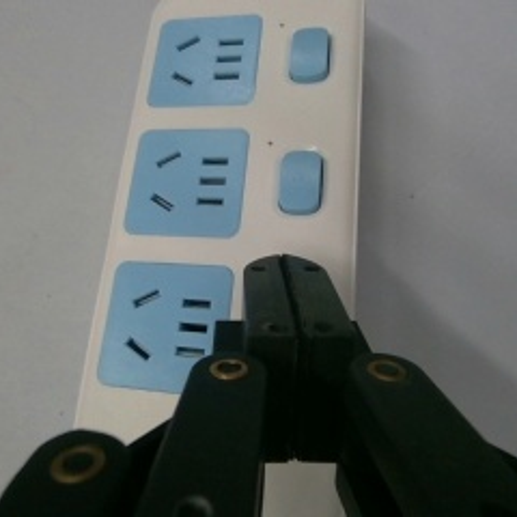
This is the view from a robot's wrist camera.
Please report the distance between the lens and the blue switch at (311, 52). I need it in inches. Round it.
The blue switch at (311, 52) sits about 5 in away.

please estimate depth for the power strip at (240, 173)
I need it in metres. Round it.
0.13 m.

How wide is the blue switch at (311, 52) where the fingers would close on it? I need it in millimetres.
I'd put it at 11 mm.

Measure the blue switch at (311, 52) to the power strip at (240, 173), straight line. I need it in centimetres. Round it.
Approximately 4 cm.

